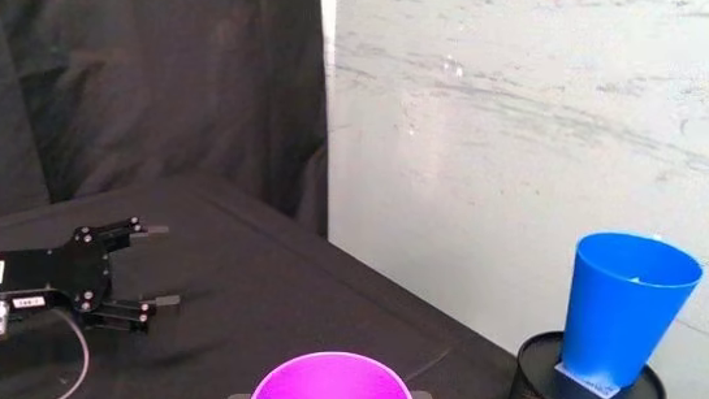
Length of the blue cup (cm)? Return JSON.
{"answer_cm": 9.2}
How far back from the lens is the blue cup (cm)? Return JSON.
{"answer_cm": 26.9}
